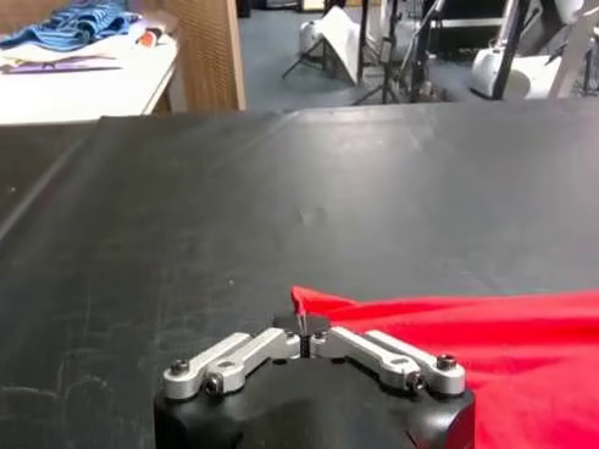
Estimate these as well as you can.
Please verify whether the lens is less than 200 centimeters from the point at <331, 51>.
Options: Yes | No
No
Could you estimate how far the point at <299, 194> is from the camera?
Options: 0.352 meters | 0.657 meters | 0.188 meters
0.352 meters
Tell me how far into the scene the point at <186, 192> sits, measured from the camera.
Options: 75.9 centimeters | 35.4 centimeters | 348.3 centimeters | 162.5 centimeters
35.4 centimeters
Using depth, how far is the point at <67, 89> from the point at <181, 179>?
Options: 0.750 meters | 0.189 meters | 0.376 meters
0.376 meters
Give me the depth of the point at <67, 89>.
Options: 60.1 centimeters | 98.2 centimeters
60.1 centimeters
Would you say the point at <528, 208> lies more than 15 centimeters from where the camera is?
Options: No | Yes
Yes
